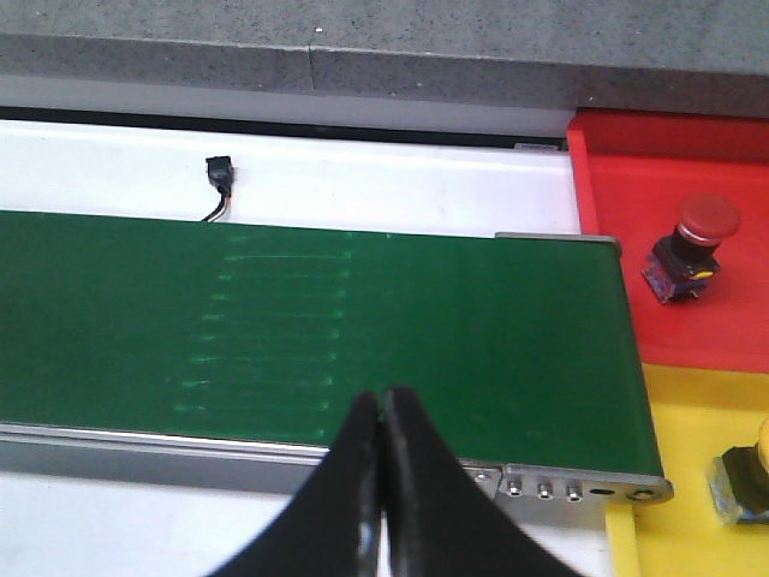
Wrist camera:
Q: how much left or right till im lined up with the red button
In cm, please. Answer in a sentence.
A: The arm's lateral step to align the jaws with the red button is 20 centimetres right.
Q: How far do I need to slide sideways to line up with the yellow tray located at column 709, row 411 in cm? Answer in a sentence.
A: The lateral shift required before the jaws line up with the yellow tray is 20 centimetres right.
Q: How far does the TCP still need to travel forward to reach the level of the yellow tray in cm? Answer in a sentence.
A: The fingertips would come level with the yellow tray after a forward move of 22 centimetres.
Q: how far in front of the tool tip is the red button, along the approach
In cm, please. Answer in a sentence.
A: The forward offset of the red button from the gripper's fingertips along the approach axis is 27 centimetres.
